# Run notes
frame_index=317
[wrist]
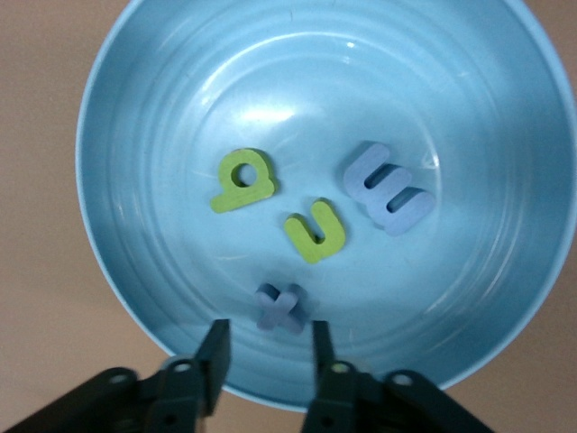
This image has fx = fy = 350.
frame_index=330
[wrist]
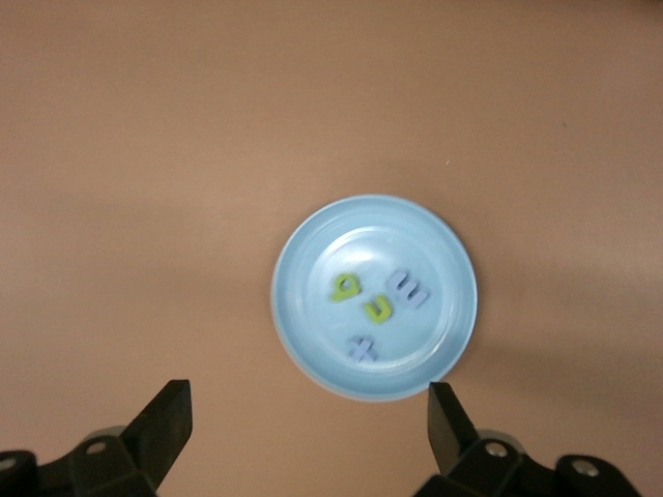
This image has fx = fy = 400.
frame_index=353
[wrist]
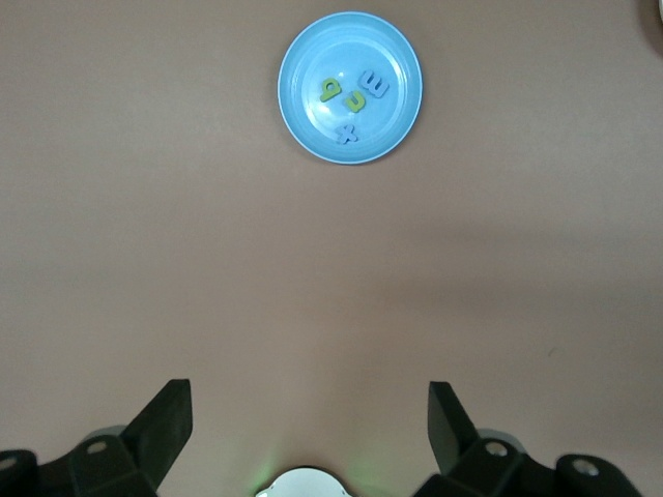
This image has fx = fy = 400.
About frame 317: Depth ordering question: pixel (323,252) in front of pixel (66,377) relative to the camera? Yep
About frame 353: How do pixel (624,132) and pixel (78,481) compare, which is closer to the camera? Pixel (78,481)
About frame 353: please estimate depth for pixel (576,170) 587 mm
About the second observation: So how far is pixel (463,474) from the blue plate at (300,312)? 335 mm
